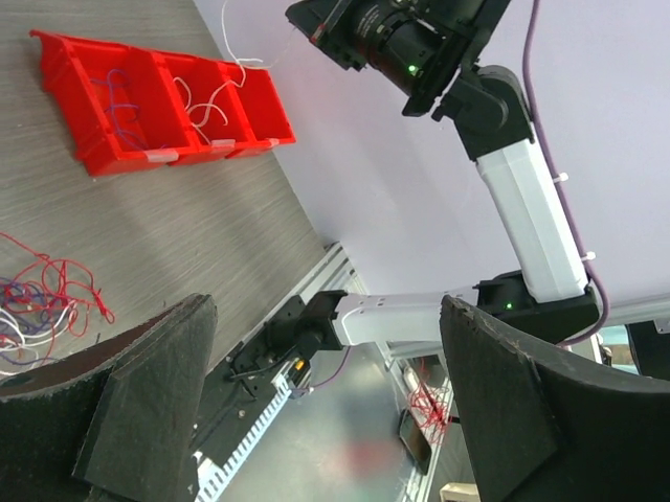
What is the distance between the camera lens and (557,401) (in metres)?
0.072

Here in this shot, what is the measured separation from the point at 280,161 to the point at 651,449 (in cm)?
84.2

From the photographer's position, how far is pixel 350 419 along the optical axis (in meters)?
0.775

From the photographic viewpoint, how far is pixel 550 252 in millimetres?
407

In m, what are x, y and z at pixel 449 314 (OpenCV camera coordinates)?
(0.038, 0.020, 0.137)

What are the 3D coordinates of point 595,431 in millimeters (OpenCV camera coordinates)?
(40, 27, 62)

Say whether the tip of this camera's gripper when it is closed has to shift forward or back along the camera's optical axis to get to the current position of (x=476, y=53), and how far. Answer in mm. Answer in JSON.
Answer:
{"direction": "forward", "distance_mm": 198}

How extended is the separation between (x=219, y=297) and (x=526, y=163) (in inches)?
17.60

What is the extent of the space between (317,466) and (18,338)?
47.6cm

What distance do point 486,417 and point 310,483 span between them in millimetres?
639

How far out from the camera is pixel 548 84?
2.106 feet

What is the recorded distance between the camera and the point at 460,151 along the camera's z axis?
2.418 ft

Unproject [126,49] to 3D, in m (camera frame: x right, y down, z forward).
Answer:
(-0.279, -0.271, 0.541)

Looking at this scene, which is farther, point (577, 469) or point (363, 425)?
point (363, 425)

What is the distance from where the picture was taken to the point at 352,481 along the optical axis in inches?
28.81

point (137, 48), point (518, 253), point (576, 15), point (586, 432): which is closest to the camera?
point (586, 432)

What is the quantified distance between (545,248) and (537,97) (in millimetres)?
368

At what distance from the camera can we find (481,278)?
830 mm

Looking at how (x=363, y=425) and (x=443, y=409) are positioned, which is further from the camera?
(x=443, y=409)

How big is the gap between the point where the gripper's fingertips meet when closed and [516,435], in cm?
7.7

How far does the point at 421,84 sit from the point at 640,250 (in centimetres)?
57.1

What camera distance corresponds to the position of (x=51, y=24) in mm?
517

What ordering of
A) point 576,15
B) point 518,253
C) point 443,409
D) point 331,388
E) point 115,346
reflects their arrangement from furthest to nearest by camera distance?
point 443,409 → point 331,388 → point 576,15 → point 518,253 → point 115,346

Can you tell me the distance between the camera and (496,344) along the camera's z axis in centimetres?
9.8

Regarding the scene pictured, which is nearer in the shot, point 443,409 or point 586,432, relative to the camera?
point 586,432

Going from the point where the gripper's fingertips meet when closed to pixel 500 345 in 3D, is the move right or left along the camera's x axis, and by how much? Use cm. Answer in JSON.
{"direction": "right", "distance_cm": 4.2}

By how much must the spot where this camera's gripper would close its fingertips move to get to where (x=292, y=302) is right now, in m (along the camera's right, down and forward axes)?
(-0.074, 0.070, 0.581)
